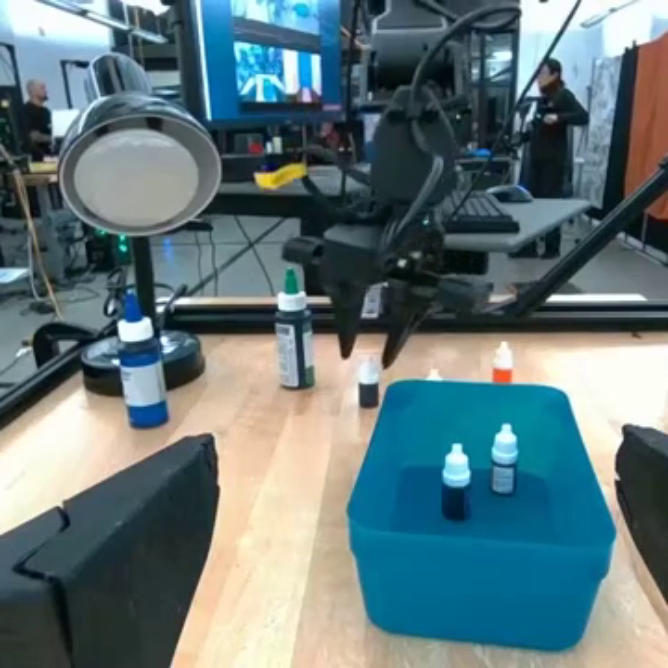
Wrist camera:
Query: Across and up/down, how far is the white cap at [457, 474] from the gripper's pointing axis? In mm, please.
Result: right by 54 millimeters, down by 160 millimeters
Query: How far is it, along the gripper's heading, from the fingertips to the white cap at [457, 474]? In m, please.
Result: 0.241 meters
